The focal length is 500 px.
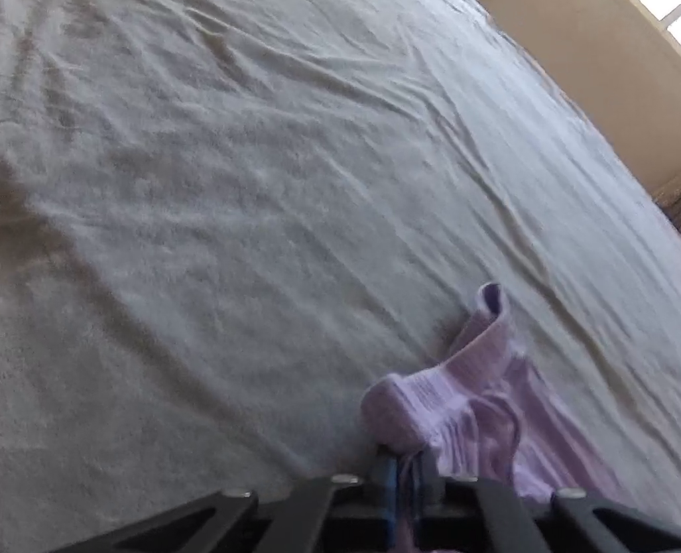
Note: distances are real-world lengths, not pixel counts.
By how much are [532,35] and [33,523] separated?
2.518 meters

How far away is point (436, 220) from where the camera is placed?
362 mm

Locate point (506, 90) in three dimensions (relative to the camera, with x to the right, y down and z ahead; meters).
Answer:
(0.276, -0.329, 0.782)

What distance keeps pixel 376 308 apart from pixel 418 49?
1.555ft

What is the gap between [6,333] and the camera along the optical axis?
146 mm

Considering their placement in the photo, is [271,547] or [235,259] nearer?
[271,547]

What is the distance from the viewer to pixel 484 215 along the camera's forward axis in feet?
1.375

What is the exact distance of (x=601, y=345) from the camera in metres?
0.423

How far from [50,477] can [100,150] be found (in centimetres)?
15.5

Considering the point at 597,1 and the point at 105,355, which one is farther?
the point at 597,1

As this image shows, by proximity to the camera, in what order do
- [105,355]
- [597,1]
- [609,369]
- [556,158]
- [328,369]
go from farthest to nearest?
1. [597,1]
2. [556,158]
3. [609,369]
4. [328,369]
5. [105,355]

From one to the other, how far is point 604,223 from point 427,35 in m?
0.401

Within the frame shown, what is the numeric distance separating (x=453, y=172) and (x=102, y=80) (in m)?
0.302

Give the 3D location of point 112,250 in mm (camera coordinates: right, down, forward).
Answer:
(-95, -13, 191)

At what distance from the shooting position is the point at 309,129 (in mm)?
331

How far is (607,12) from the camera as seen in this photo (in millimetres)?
1843

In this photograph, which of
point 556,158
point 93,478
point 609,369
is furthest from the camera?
point 556,158

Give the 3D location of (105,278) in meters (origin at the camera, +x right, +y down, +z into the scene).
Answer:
(-0.093, -0.001, 0.181)

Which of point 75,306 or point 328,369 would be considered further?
point 328,369

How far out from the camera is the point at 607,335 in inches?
17.52

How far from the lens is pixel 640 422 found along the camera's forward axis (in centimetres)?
39.3

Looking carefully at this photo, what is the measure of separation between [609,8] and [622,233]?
1.794 metres

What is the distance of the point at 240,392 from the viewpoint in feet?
0.616
